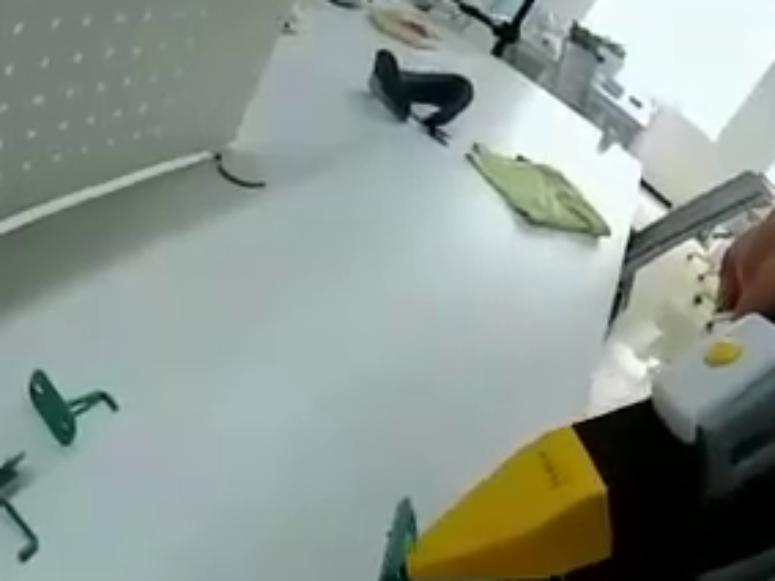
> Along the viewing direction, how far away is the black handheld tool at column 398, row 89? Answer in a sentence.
The distance from the camera to the black handheld tool at column 398, row 89 comes out to 78.1 centimetres.
